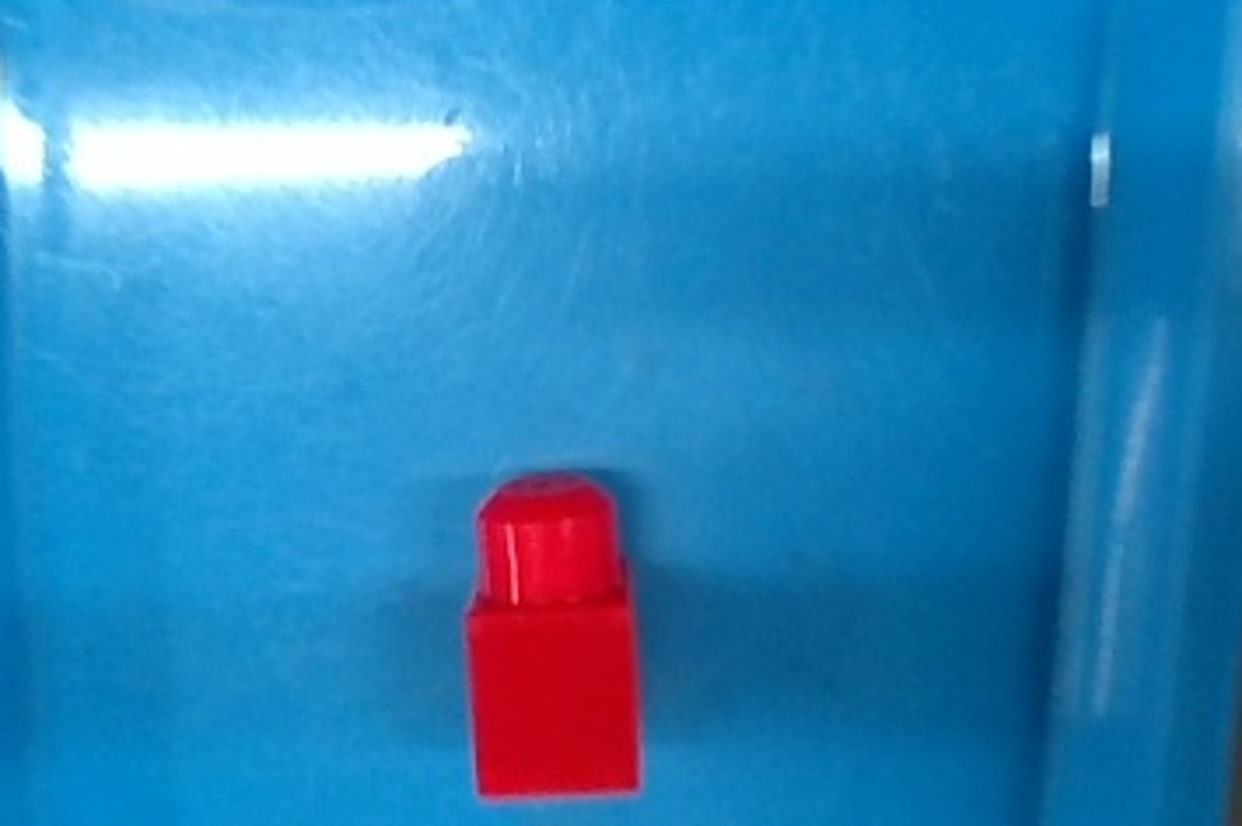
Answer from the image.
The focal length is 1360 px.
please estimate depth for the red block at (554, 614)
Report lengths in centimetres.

24.8

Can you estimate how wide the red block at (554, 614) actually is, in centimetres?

3.1

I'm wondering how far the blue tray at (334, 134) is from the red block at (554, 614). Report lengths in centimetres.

10.1

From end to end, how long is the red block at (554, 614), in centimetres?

6.0

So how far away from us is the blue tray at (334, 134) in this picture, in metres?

0.261

